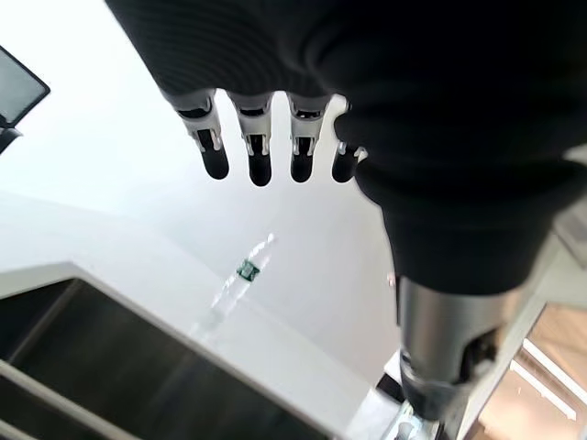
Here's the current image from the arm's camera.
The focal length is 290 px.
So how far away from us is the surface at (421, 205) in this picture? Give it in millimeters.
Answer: 60 millimeters
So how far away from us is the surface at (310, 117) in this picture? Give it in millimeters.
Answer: 135 millimeters
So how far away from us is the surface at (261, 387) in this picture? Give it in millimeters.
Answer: 375 millimeters
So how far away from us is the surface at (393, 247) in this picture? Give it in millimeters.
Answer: 81 millimeters
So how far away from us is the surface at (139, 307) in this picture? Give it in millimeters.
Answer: 331 millimeters
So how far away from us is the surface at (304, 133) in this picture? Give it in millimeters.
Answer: 148 millimeters
